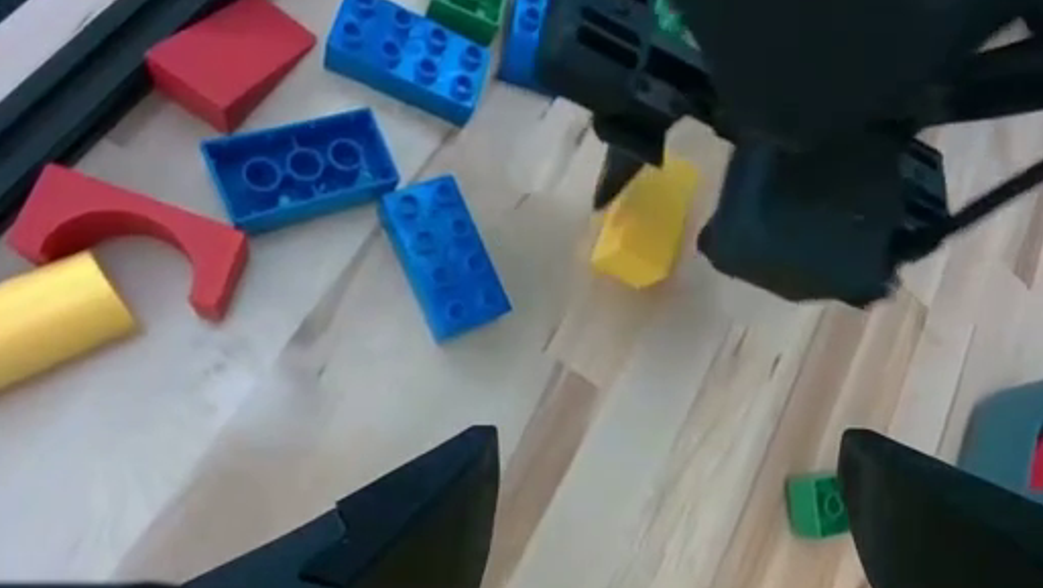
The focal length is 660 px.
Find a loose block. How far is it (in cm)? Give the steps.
Pixel: (330, 190)
Edge pixels: (219, 191), (385, 143)
Size in the image = sqrt((385 - 219)^2 + (191 - 143)^2) = 173 px
Actual size ≈ 6.3 cm
Distance = focal length * actual size / size in the image = 660 * 6.3 / 173 = 24.0 cm
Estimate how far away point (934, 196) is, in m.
0.264
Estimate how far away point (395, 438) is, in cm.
27.3
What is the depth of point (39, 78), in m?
0.219
